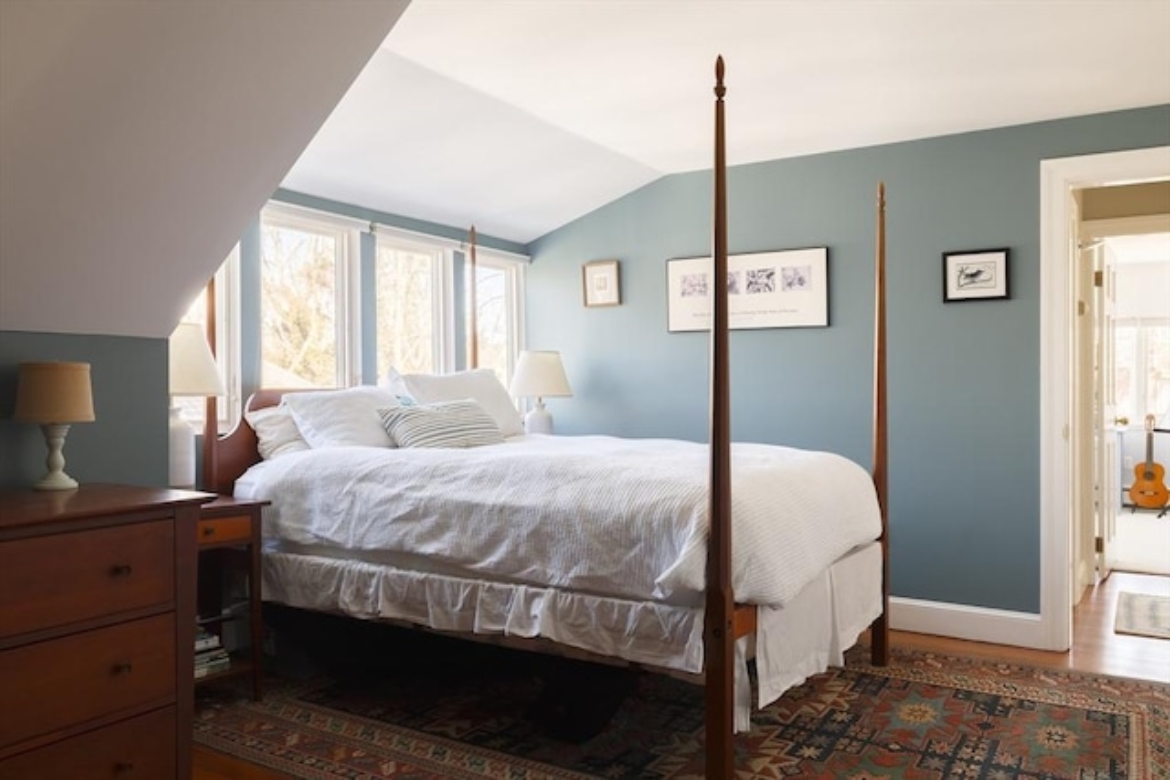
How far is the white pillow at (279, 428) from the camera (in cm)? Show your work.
Edges: (266, 407), (284, 453)
Physical size: about 20.4 cm
Size in pixels = sqrt((284 - 266)^2 + (453 - 407)^2) = 49 px
Focal length: about 910 px
Distance = focal length * physical size / size in pixels = 910 * 20.4 / 49 = 378.9 cm
